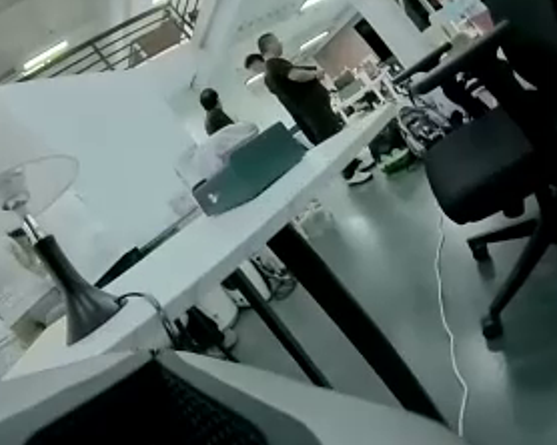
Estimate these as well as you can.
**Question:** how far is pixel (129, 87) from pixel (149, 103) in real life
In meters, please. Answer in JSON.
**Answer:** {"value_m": 0.24}

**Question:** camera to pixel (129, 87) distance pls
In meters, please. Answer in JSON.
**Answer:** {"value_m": 2.23}

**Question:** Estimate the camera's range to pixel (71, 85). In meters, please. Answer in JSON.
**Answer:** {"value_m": 1.95}

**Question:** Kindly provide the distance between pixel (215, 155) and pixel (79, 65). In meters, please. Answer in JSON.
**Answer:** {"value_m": 4.60}

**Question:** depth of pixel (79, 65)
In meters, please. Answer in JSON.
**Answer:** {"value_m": 3.49}

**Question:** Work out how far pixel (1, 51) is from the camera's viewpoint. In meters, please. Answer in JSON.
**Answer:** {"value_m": 3.94}

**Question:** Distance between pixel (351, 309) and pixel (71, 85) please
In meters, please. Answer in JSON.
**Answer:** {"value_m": 2.61}

